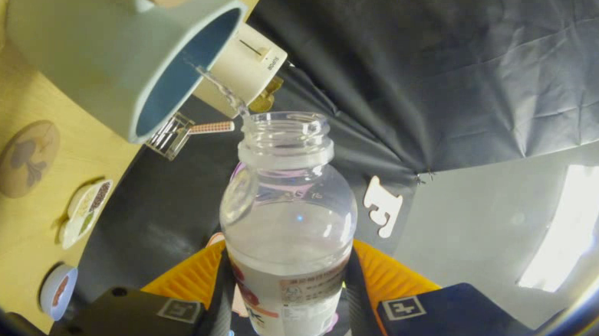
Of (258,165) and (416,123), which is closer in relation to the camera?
(258,165)

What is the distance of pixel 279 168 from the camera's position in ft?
0.316

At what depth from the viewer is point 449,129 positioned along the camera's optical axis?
117.1 centimetres

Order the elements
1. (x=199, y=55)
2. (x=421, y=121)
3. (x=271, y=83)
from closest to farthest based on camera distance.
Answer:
(x=199, y=55)
(x=271, y=83)
(x=421, y=121)

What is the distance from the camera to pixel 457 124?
1.121 metres

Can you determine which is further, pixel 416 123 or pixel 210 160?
pixel 416 123

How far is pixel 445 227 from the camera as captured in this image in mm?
1565

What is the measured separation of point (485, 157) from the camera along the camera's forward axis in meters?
1.258

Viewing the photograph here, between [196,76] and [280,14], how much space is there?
0.991 meters

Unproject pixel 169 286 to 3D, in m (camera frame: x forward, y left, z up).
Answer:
(0.087, 0.055, -0.061)

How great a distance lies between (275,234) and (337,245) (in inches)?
1.05

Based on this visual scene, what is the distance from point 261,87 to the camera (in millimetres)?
428

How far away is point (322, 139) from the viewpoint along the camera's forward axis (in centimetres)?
10.2

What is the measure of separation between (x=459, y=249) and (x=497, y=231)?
0.330 metres

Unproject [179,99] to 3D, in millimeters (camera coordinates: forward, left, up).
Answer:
(106, 57, 37)

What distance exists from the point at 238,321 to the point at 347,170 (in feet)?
2.956

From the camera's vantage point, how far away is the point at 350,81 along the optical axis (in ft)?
3.595

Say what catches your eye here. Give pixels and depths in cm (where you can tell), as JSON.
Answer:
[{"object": "cup", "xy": [119, 59], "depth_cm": 4.4}, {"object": "small cream cylindrical container", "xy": [249, 62], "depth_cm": 40.7}, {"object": "round wooden coaster", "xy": [26, 158]}, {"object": "thin clear stream", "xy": [222, 89]}]
